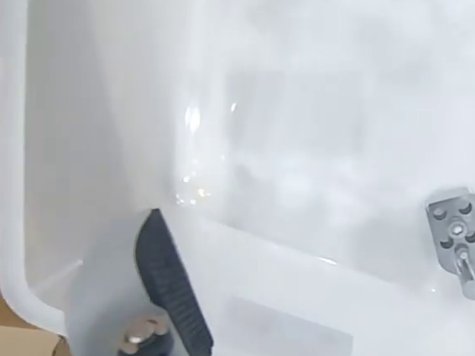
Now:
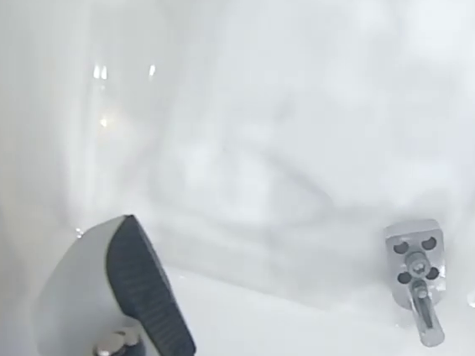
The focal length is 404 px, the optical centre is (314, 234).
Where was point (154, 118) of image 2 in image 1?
[239, 110]
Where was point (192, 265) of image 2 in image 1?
[262, 232]
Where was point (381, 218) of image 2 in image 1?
[423, 192]
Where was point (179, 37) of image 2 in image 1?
[259, 47]
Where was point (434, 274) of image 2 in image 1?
[474, 237]
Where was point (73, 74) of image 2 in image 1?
[181, 78]
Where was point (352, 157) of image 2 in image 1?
[397, 138]
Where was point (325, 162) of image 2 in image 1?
[373, 143]
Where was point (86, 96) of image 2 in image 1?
[190, 94]
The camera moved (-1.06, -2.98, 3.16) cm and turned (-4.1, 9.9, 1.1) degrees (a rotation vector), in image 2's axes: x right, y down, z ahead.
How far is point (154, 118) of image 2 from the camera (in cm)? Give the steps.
In image 1: (239, 110)
Lens distortion: small
With the camera's turn undone = (239, 110) rotated by (4.1, -9.9, -1.1) degrees = (158, 73)
Parallax in y = 73 - 118 = -45 px
Pixels from centre = 73 - 234 = -161 px
Depth = (focal length * move down - pixels from centre * move ahead) / parallax = (404 * (-2.98) - (-161) * 3.16) / (-45) = (-1203.92 - (-508.76)) / (-45) = -695.16 / (-45) = 15.4 cm
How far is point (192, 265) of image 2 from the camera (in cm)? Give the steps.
In image 1: (262, 232)
Lens distortion: small
With the camera's turn undone = (262, 232) rotated by (4.1, -9.9, -1.1) degrees = (188, 204)
Parallax in y = 204 - 265 = -61 px
Pixels from centre = 204 - 234 = -30 px
Depth = (focal length * move down - pixels from centre * move ahead) / parallax = (404 * (-2.98) - (-30) * 3.16) / (-61) = (-1203.92 - (-94.8)) / (-61) = -1109.12 / (-61) = 18.2 cm
